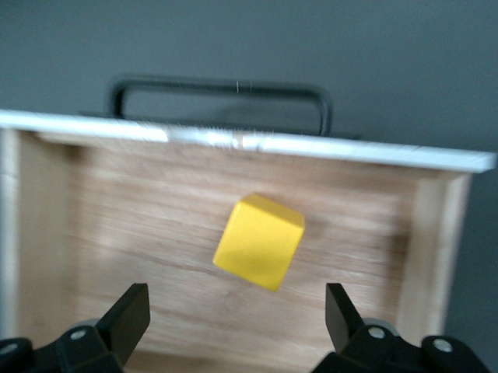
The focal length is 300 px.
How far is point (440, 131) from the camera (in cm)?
31.0
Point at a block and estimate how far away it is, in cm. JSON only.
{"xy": [263, 232], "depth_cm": 19.9}
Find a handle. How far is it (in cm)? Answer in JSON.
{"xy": [125, 85], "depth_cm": 21.6}
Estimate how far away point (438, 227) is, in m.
0.19
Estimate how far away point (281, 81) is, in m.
0.32
